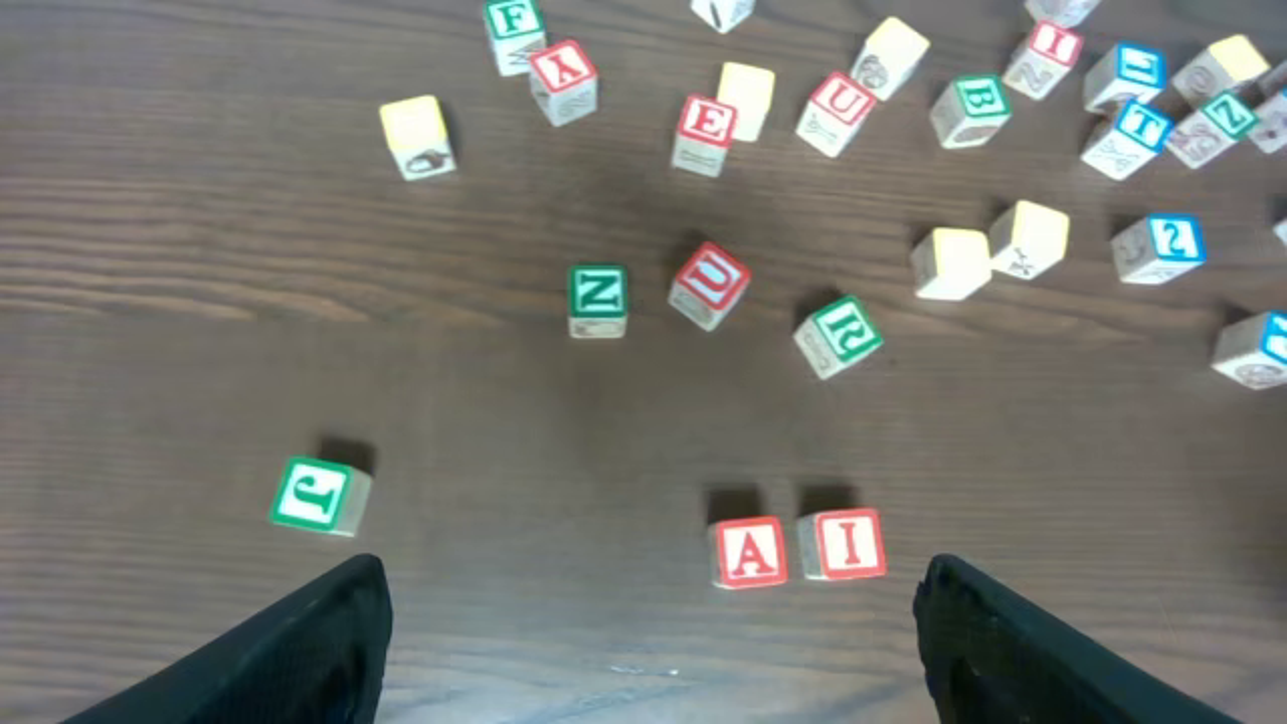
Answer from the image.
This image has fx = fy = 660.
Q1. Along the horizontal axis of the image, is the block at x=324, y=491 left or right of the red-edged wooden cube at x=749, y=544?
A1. left

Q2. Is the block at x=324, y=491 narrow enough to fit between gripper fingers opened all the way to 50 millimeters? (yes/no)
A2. Yes.

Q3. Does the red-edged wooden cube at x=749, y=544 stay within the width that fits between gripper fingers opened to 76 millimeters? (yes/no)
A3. Yes.

